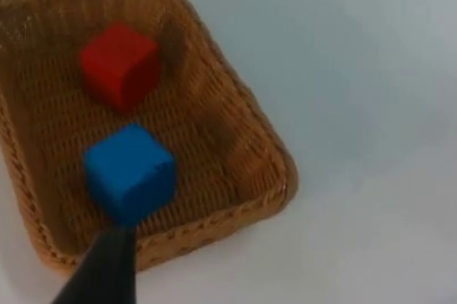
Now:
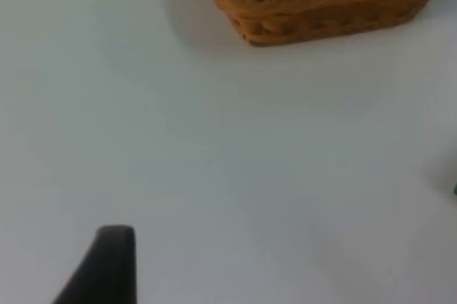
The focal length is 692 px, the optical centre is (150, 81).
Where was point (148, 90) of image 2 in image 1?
out of view
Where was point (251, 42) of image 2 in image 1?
hidden
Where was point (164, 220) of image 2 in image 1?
out of view
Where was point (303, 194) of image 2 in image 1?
out of view
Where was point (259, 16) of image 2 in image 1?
hidden
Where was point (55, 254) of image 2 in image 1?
out of view
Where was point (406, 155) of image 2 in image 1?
out of view
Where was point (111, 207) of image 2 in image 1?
out of view
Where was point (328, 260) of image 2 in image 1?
out of view
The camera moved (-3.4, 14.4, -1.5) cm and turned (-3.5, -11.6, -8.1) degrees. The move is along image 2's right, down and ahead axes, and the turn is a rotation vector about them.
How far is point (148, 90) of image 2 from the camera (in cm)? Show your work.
In image 1: out of view, so can't triangulate
Depth by eye ≈ 50.8 cm
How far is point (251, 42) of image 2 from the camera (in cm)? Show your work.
In image 1: hidden, so can't triangulate
Depth by eye ≈ 52.6 cm
